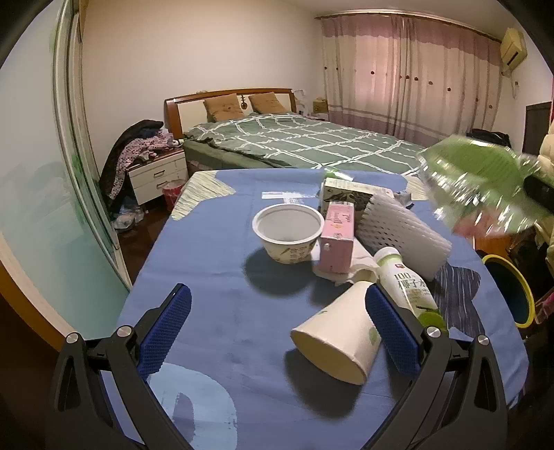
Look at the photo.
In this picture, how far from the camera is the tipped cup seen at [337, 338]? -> I'd say 14.6 centimeters.
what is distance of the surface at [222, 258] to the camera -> 30.1 centimeters.
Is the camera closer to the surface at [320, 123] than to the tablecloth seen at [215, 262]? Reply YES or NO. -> NO
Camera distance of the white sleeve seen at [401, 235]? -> Depth: 26.7 centimeters.
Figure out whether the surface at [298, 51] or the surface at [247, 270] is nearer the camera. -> The surface at [247, 270] is closer.
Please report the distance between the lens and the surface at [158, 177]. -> I'd say 173.0 centimeters.
